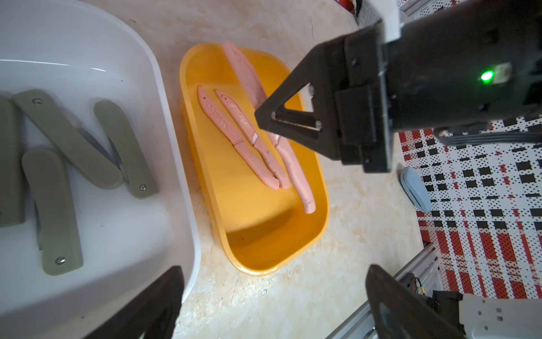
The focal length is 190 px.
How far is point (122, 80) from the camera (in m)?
0.204
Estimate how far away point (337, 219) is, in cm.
37.4
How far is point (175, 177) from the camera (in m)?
0.172
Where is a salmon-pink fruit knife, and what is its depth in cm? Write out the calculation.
Position in the image: (209, 107)
Edge pixels: (197, 92), (276, 189)
Size in pixels = √((276 - 197)² + (189 - 92)²) = 125 px
Actual size ≈ 16.9 cm
Depth = focal length × actual size / size in pixels = 190 × 16.9 / 125 = 25.7 cm
